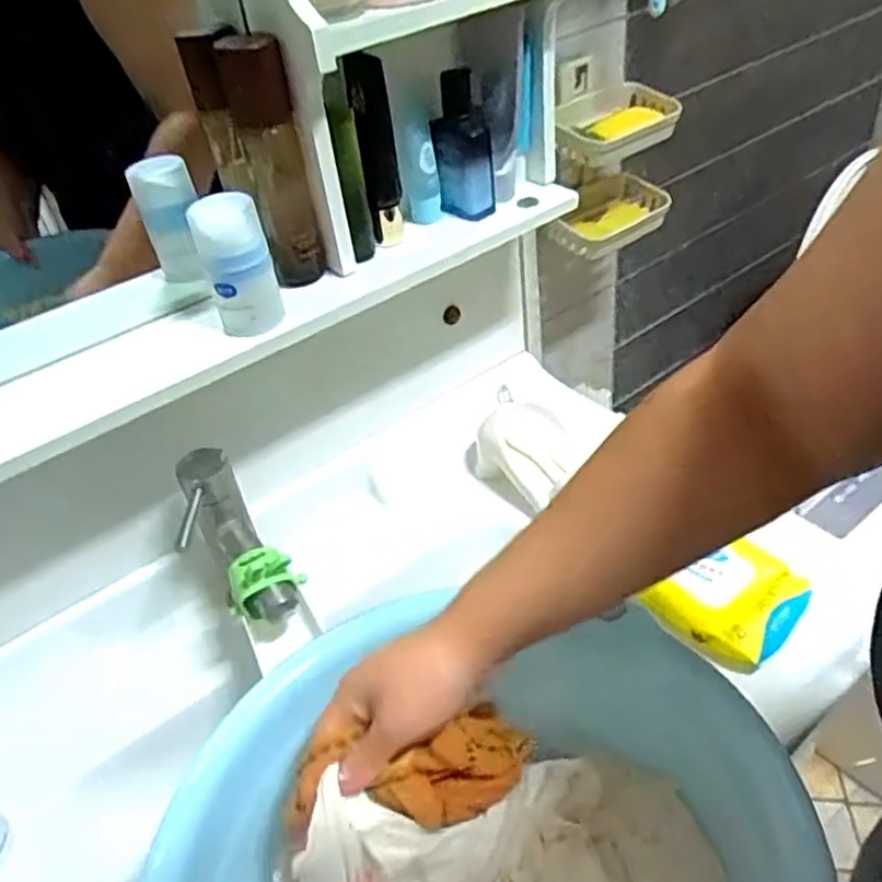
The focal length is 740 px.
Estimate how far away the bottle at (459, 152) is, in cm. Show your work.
Endpoints: (450, 68), (473, 221)
Physical size: about 13.5 cm
Size in the image = sqrt((473 - 450)^2 + (221 - 68)^2) = 155 px
Depth = focal length * physical size / size in the image = 740 * 13.5 / 155 = 64.5 cm
